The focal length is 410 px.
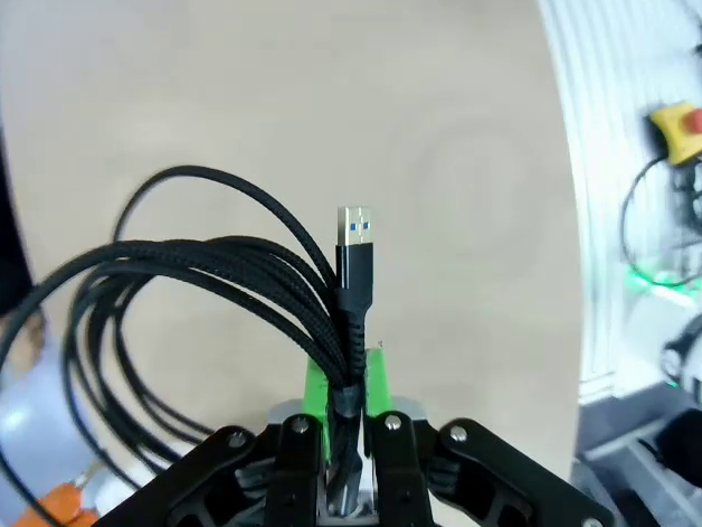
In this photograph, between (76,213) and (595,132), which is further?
(595,132)

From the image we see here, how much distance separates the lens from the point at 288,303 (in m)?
0.123

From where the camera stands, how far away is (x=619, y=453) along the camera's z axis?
134.5cm

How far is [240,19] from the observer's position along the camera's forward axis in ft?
1.027

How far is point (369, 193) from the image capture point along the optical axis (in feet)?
1.162

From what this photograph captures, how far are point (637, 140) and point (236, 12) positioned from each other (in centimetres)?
55.8

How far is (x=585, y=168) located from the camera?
491mm

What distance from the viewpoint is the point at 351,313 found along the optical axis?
0.419ft

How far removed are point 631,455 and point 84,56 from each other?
2.068 m

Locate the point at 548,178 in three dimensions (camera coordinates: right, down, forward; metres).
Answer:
(0.188, -0.082, 0.351)

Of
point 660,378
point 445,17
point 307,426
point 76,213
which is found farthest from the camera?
point 660,378

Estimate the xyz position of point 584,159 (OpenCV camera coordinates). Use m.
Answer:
(0.323, -0.145, 0.488)

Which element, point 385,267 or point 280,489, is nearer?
point 280,489

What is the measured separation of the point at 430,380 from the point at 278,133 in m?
0.282

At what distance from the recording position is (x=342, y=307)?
0.418 feet

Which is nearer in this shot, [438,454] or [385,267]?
[438,454]

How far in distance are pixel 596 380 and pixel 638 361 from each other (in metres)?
0.081

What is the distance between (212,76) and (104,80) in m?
0.120

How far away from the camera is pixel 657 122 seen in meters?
0.440

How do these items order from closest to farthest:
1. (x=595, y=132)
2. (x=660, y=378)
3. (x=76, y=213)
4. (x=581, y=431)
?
(x=76, y=213) → (x=595, y=132) → (x=660, y=378) → (x=581, y=431)

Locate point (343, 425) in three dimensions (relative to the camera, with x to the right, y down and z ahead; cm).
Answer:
(-0.2, 5.7, 13.5)

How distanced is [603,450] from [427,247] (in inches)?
64.45

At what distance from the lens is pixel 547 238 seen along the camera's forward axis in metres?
0.365
